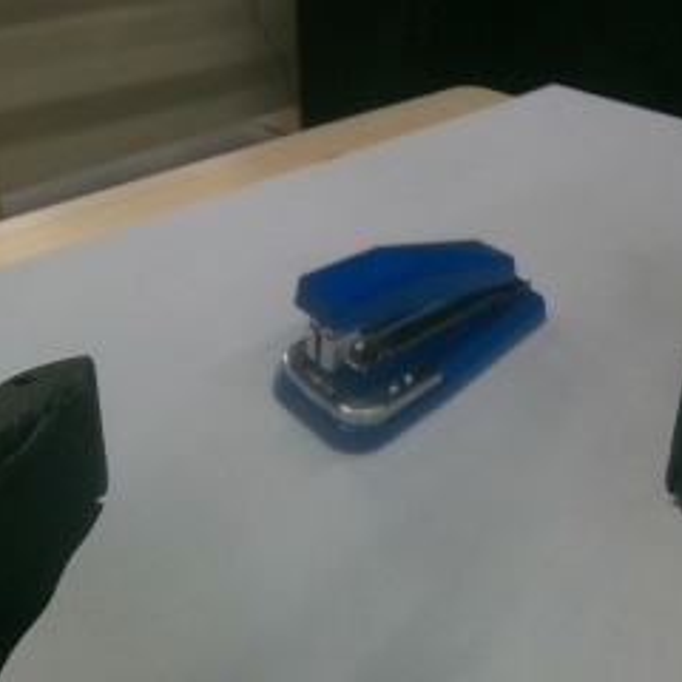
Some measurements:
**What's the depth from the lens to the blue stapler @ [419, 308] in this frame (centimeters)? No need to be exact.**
approximately 25 cm

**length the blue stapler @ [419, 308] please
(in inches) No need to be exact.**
approximately 4 in

